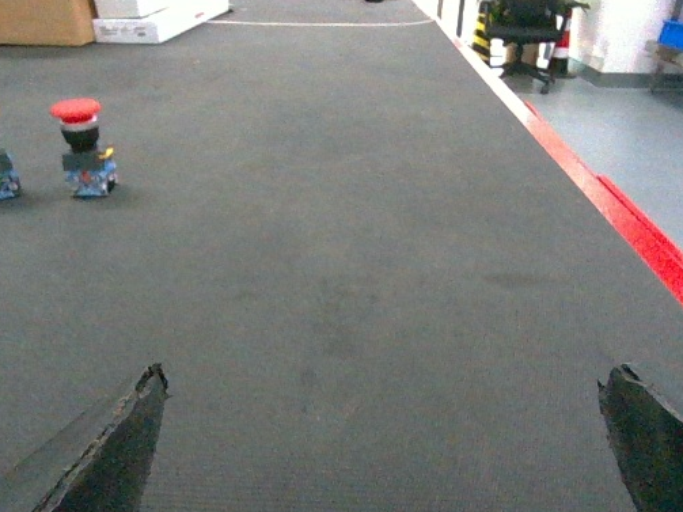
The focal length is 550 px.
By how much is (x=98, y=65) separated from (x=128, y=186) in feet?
1.882

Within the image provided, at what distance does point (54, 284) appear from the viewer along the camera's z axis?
354 mm

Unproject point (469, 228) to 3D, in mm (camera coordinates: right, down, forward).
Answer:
(101, -21, 436)

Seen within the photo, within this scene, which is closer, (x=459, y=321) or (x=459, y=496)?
(x=459, y=496)

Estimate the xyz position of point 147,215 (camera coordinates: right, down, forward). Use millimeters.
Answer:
(-158, -33, 438)

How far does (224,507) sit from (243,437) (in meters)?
0.033

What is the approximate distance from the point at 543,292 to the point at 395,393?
14.0cm

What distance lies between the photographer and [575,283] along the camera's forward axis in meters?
0.369

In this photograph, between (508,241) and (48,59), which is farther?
(48,59)

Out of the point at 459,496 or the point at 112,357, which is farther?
the point at 112,357

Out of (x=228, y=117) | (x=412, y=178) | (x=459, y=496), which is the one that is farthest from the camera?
(x=228, y=117)

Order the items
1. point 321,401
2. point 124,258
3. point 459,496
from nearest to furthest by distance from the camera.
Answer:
point 459,496 → point 321,401 → point 124,258

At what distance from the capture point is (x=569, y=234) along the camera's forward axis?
1.414ft

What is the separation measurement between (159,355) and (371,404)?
120mm

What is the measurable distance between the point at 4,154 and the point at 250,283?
25.9 centimetres

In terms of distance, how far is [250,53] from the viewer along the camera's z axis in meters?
1.044

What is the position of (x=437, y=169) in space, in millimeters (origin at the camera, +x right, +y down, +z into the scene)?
(96, -87, 549)

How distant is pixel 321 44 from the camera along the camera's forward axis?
114.1cm

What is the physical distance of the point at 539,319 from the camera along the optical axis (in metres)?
0.333

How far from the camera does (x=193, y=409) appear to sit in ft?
0.874

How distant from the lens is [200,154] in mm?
563

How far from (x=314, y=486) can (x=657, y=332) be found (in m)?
0.228

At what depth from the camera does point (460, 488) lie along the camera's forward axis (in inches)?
9.35
